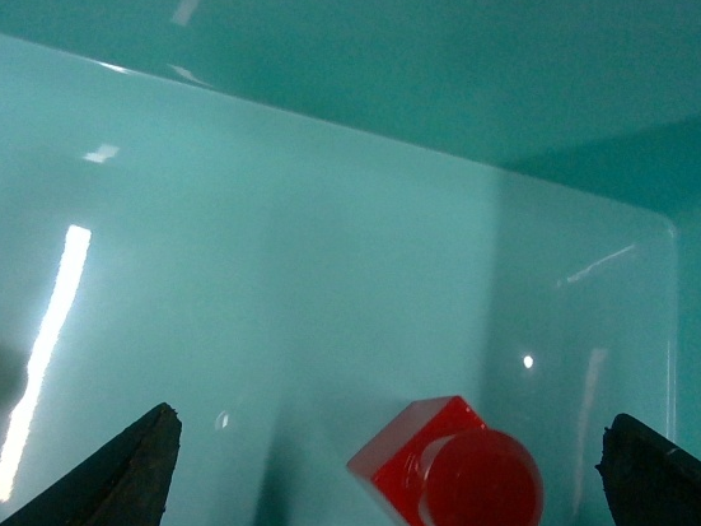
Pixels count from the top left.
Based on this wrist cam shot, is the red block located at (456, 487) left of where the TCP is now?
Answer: Nope
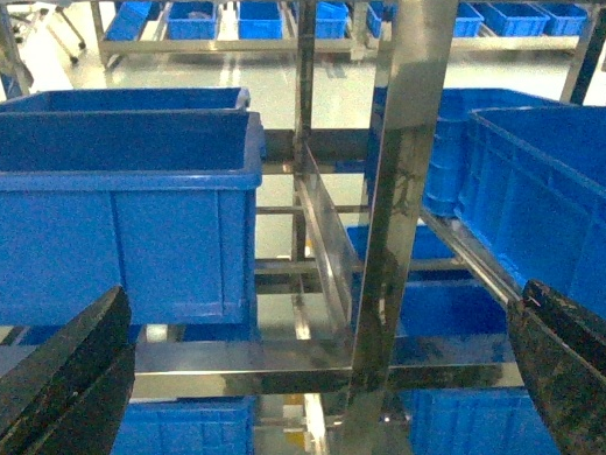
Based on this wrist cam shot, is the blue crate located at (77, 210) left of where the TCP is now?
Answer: Yep
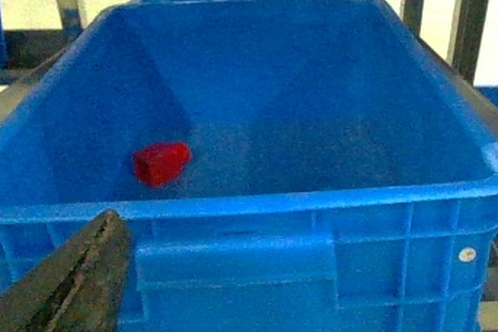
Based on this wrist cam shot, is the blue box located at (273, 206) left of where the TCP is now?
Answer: Yep
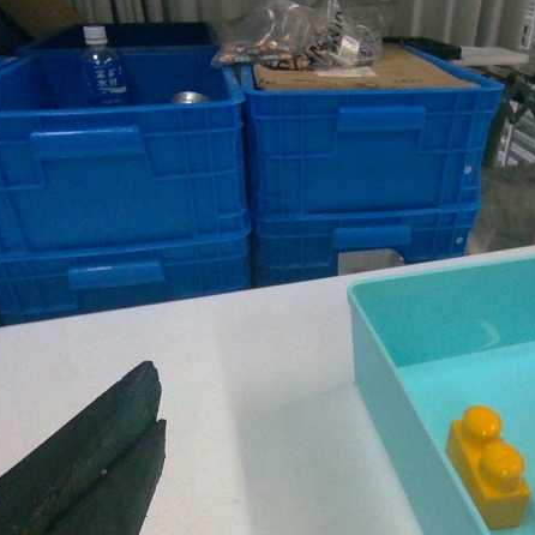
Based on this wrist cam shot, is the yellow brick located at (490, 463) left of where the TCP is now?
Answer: Nope
